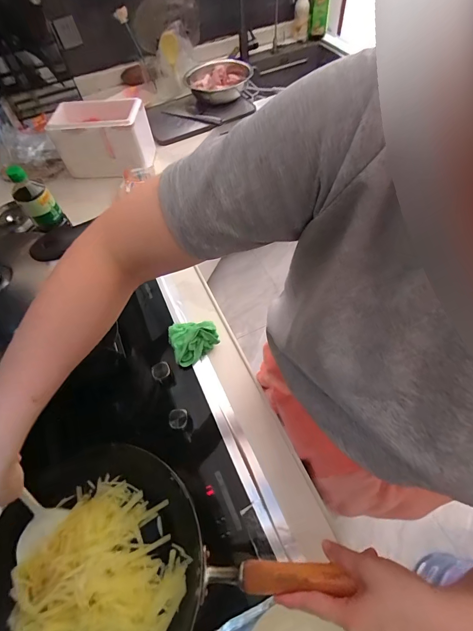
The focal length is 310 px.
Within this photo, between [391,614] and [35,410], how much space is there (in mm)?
376

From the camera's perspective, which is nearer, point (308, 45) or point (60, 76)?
point (60, 76)

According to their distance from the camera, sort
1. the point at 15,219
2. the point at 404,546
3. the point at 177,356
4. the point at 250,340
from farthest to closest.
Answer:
the point at 250,340 > the point at 404,546 > the point at 15,219 > the point at 177,356

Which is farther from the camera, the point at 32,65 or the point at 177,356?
the point at 32,65

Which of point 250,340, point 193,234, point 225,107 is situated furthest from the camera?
point 250,340

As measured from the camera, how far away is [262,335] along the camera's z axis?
1.539m

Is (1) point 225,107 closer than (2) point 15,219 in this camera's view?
No

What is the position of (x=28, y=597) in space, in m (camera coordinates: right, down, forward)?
(-0.282, 0.382, 0.423)

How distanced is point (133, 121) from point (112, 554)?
3.516 ft

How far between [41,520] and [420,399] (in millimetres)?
543

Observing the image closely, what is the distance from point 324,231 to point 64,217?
0.803m

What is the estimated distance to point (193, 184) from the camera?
0.257m

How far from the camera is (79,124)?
0.954 m

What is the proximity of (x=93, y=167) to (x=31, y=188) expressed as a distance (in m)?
0.373

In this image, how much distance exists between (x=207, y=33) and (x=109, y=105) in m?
0.844

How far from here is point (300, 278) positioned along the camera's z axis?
31.6 centimetres

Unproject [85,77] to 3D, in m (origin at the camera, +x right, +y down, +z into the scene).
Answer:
(-0.669, -1.054, 1.385)

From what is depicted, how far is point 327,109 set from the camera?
0.664 feet

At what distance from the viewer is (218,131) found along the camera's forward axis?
45.96 inches

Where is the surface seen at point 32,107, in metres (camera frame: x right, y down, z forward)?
(-0.914, -0.934, 1.404)

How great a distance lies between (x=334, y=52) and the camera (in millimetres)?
1635

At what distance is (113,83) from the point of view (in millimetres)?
1406

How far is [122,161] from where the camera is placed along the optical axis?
1.043 meters
